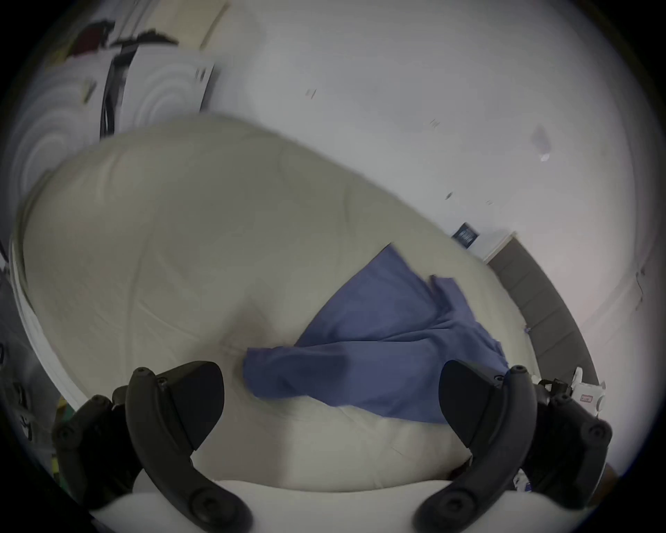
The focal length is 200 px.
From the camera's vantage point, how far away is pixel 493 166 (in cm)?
84.1

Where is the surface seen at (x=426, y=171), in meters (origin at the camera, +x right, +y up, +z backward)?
(0.526, 0.544, -0.957)

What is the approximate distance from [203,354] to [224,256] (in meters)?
0.17

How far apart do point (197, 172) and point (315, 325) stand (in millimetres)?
509

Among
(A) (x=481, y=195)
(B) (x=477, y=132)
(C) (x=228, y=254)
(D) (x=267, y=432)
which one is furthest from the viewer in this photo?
(A) (x=481, y=195)

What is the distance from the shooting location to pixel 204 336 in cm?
20.5

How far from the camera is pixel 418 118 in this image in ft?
2.58

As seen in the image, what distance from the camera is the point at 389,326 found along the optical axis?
1.234 feet

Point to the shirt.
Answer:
(389, 346)

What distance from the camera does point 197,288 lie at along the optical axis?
240 mm

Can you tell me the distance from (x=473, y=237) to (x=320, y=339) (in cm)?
134.8

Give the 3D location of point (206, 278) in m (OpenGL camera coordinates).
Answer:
(-0.191, -0.017, -0.258)

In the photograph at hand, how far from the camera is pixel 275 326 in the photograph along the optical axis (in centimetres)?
26.9

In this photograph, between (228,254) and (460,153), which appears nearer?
(228,254)

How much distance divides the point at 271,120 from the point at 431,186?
3.256 feet

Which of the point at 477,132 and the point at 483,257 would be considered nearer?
the point at 477,132

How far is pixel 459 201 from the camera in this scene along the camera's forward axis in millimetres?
1021

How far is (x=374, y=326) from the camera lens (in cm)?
36.0
